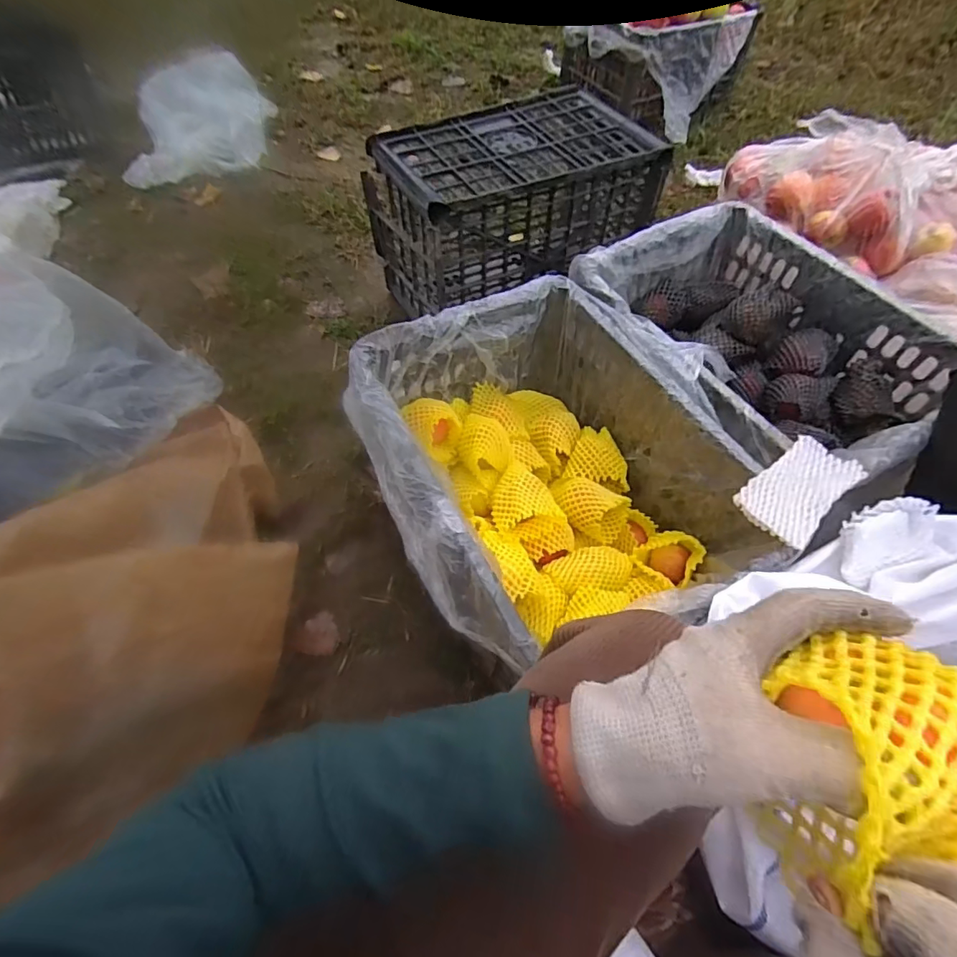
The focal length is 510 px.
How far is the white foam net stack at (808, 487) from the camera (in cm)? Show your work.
Opposite edges: (829, 452), (761, 530)
Real span: about 11.0 cm
Apparent span = sqrt((829 - 761)^2 + (530 - 452)^2) = 103 px
Distance from the camera = focal length * real span / apparent span = 510 * 11.0 / 103 = 54.5 cm
